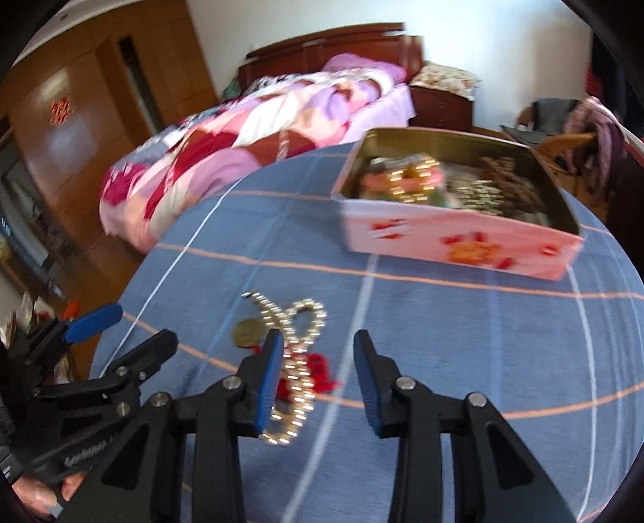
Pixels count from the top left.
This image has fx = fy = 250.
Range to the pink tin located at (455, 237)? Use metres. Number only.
0.14
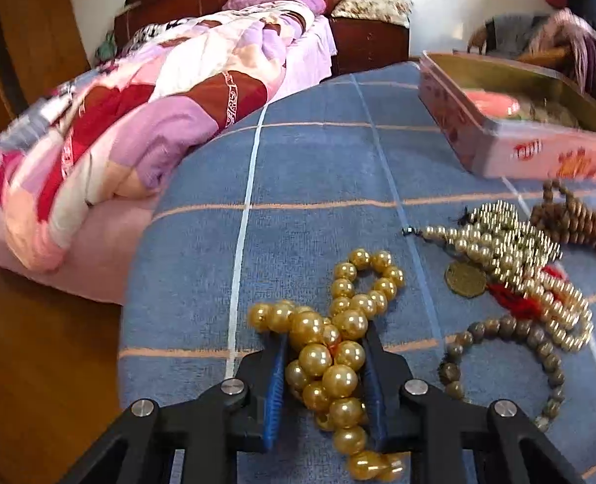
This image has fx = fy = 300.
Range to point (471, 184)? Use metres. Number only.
0.17
